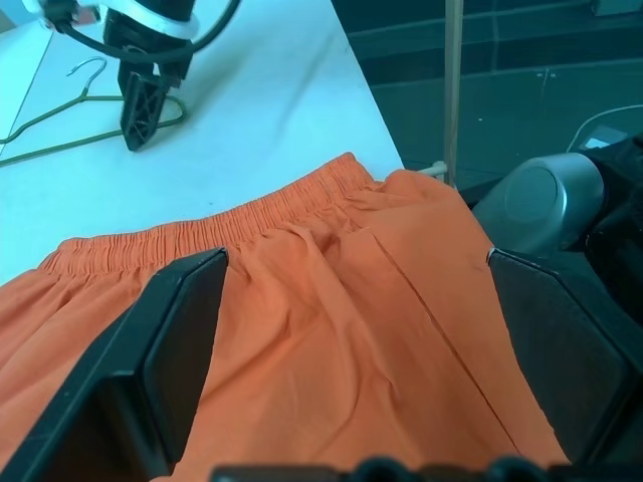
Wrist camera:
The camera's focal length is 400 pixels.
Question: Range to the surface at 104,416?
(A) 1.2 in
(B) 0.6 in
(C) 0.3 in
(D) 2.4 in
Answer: D

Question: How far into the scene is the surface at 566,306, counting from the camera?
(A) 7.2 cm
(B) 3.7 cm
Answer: A

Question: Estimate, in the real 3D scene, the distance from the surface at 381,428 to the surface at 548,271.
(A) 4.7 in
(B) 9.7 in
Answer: A

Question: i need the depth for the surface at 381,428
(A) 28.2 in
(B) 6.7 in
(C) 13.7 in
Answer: B

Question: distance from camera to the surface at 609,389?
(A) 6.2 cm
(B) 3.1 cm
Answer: A

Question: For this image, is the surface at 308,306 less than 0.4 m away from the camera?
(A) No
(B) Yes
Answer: B

